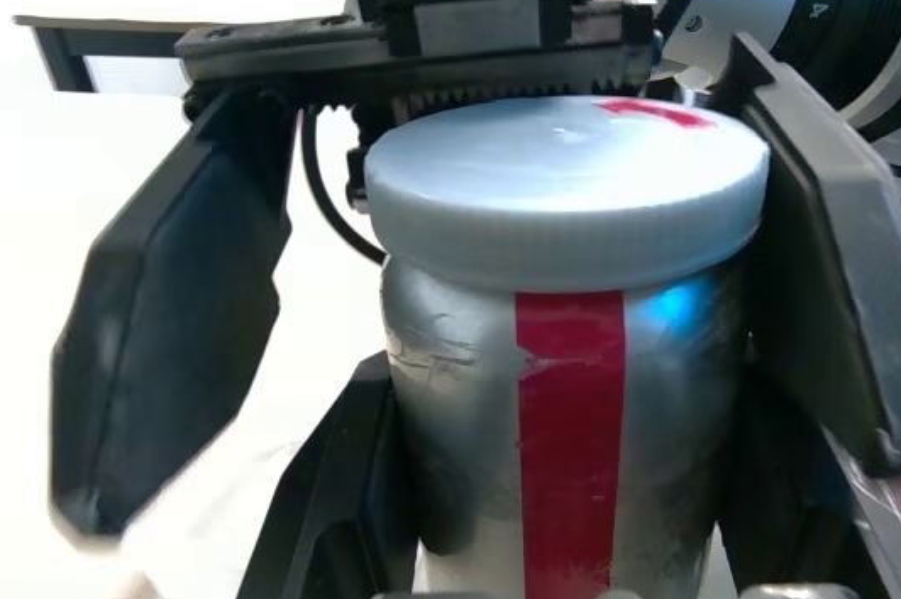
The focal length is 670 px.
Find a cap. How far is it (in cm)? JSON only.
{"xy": [574, 192], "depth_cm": 8.2}
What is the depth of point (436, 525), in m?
0.110
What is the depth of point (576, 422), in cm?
9.0
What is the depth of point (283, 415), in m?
0.339
